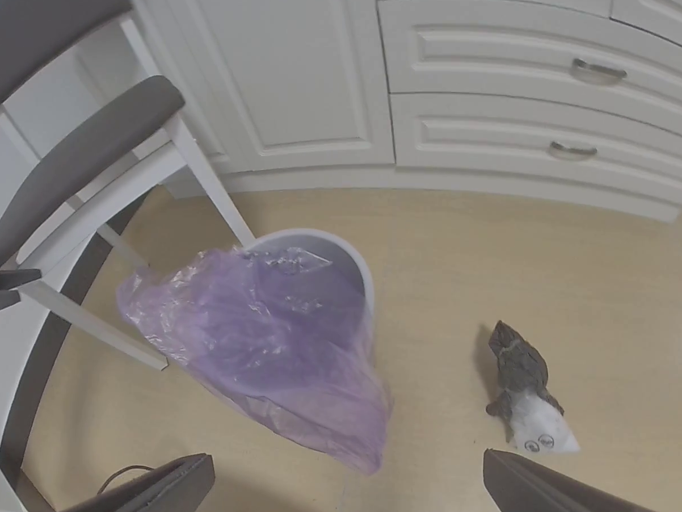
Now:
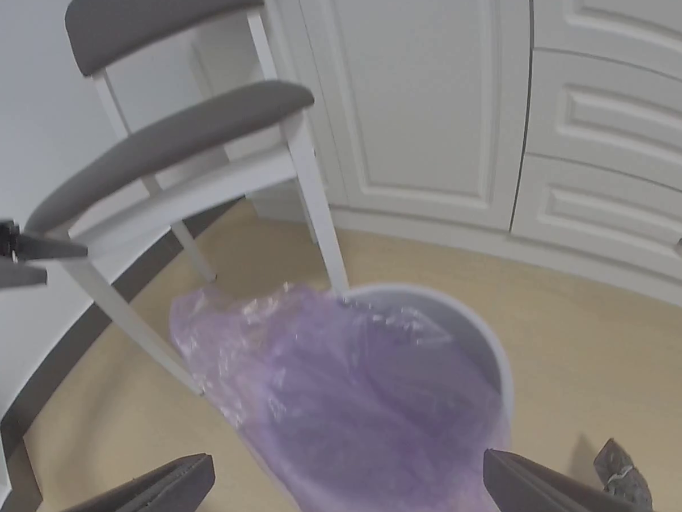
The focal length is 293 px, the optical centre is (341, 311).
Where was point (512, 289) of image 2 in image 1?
[407, 213]
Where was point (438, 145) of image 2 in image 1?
[314, 101]
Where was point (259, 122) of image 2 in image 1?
[146, 134]
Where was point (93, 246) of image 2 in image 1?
[41, 266]
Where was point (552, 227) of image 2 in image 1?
[431, 152]
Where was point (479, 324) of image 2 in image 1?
[346, 246]
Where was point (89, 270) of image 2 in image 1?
[40, 286]
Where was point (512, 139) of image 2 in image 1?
[377, 84]
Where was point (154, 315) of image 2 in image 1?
[104, 309]
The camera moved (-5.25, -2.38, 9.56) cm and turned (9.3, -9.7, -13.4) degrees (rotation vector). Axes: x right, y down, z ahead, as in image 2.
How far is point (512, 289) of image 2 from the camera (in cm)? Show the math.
Same point in image 1: (407, 213)
Lens distortion: too large to triangulate
Estimated depth ≈ 57.3 cm
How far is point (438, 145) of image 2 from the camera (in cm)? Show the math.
Same point in image 1: (314, 101)
Lens distortion: too large to triangulate
Estimated depth ≈ 50.8 cm
